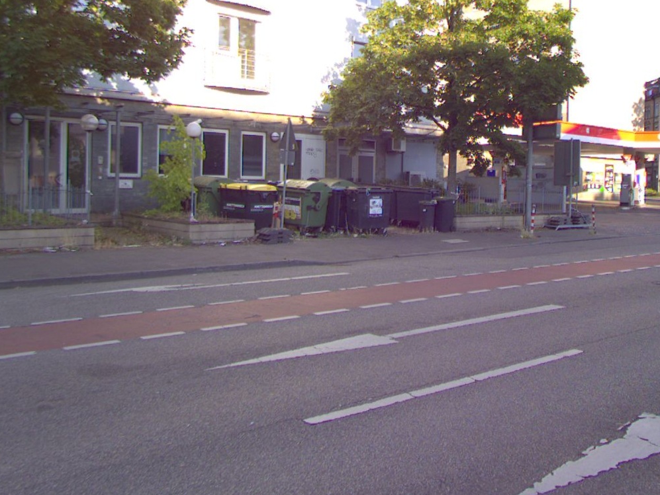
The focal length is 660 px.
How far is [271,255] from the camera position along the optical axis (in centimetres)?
1390

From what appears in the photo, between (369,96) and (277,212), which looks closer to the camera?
(277,212)

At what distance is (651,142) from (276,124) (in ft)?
81.8

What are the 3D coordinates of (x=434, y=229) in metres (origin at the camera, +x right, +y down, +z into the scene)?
(3.21, -0.52, 19.91)

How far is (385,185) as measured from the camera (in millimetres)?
21751

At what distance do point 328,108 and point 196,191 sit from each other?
5.29 metres

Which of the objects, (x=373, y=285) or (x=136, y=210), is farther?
(x=136, y=210)

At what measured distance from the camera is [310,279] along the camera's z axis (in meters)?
11.0

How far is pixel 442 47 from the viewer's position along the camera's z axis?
17.9m

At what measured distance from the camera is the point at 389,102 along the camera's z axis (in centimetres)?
1901

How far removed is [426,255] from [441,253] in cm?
54

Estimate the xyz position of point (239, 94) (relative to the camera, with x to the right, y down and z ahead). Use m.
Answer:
(-3.09, -5.07, 22.63)

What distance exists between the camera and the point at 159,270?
11999 mm

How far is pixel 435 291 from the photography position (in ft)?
31.0

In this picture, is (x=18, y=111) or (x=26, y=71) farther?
(x=18, y=111)

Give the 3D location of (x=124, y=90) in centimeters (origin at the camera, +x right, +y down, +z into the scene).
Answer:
(-621, -460, 2014)

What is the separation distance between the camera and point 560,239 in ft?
62.0

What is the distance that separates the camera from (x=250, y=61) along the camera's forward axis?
972 inches

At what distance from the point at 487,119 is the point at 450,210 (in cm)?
510

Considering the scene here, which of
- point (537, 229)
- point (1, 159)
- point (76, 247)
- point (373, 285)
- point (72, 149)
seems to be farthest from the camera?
point (537, 229)

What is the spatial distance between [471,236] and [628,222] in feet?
31.4

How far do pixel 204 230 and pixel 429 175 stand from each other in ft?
40.8

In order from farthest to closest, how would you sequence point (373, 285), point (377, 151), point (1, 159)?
point (377, 151), point (1, 159), point (373, 285)
